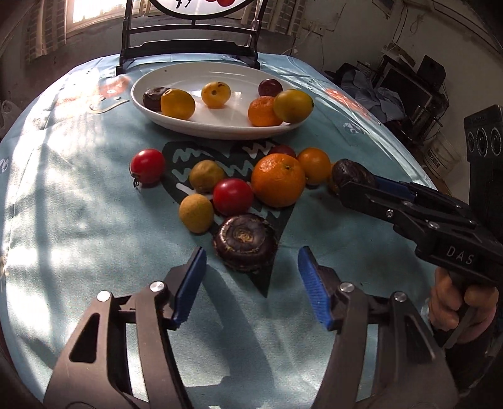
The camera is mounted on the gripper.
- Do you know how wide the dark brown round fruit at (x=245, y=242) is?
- Around 4.1 centimetres
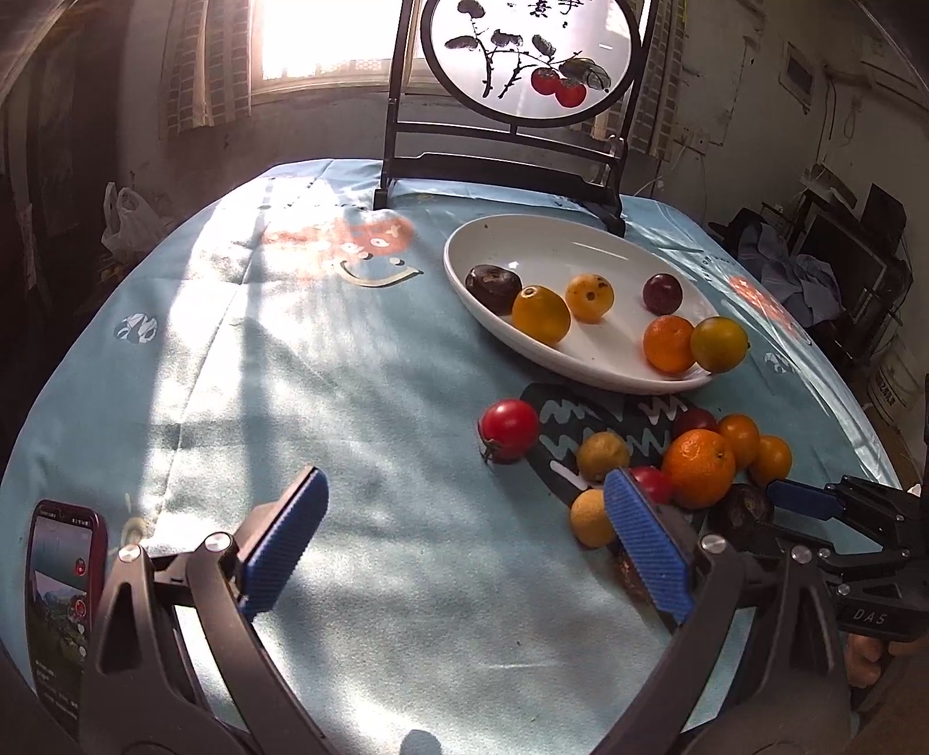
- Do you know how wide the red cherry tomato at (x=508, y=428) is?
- Around 3.0 centimetres
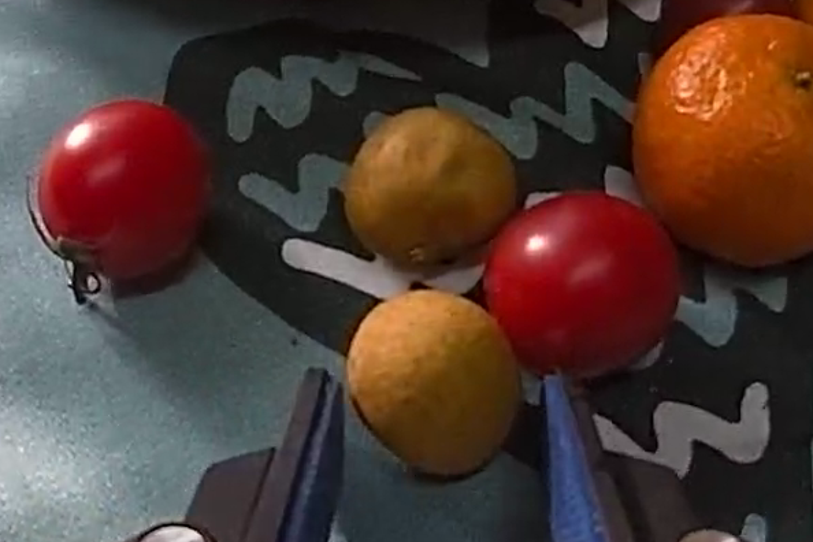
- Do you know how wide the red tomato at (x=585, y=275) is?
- Around 3.0 centimetres
